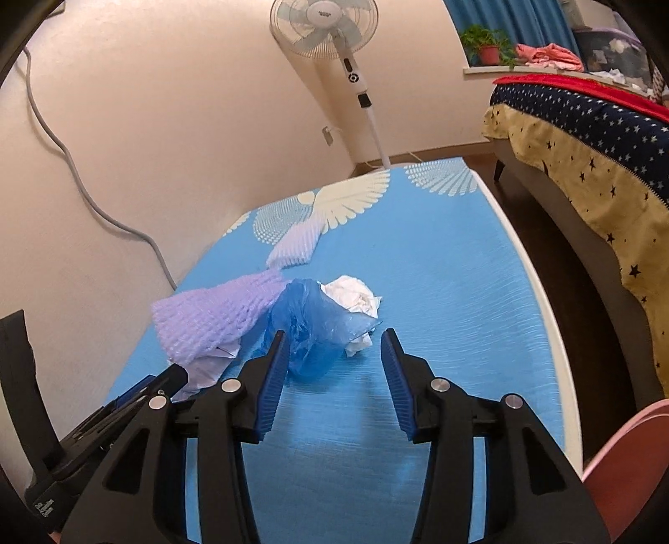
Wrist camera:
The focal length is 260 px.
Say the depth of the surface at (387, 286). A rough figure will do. 0.22 meters
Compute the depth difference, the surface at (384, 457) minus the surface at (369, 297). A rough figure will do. -0.08 meters
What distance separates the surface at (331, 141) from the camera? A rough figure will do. 1.09 meters
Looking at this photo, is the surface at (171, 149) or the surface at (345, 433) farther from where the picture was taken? The surface at (171, 149)
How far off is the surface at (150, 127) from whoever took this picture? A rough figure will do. 0.31 meters
